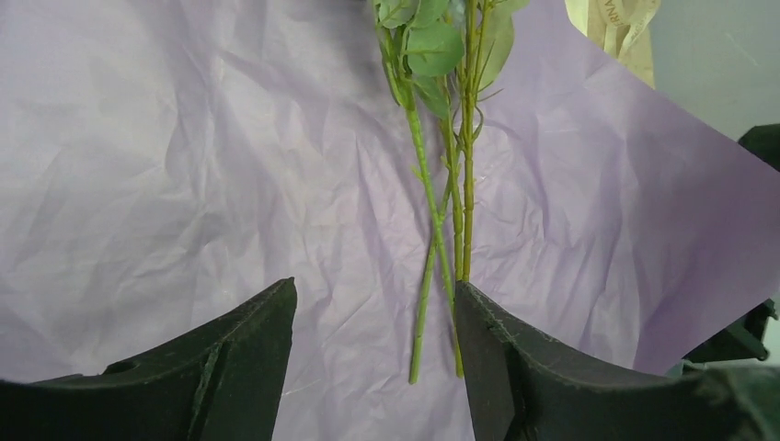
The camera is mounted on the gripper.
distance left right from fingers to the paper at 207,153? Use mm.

91 millimeters left, approximately.

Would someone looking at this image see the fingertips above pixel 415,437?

Yes.

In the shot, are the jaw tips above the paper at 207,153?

No.

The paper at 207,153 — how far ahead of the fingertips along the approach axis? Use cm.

8.4 centimeters ahead.

